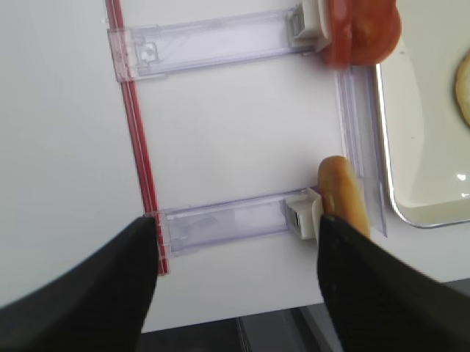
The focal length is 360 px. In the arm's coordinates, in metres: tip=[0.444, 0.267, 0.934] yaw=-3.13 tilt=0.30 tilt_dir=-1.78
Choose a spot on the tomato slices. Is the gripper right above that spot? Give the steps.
Tomato slices: at (363, 30)
Going straight down, the gripper lands at: (221, 176)
Gap right in the picture ≈ 0.092 m
Gap up in the picture ≈ 0.102 m
Picture right, in the arm's axes = (cos(yaw), sin(yaw)) = (cos(-3.13), sin(-3.13)) = (-1.000, -0.012)
Picture up, in the arm's axes = (-sin(yaw), cos(yaw)) = (0.012, -1.000)
Move = gap right · picture right + gap up · picture up = 0.092 · (-1.000, -0.012) + 0.102 · (0.012, -1.000) = (-0.091, -0.103) m
Goal = tip + move = (0.444, 0.267) + (-0.091, -0.103) = (0.353, 0.164) m
Distance to move = √((-0.091)² + (-0.103)²) = 0.137 m
Lined up (within 0.02 m)? 0.137 ≥ 0.02, so no
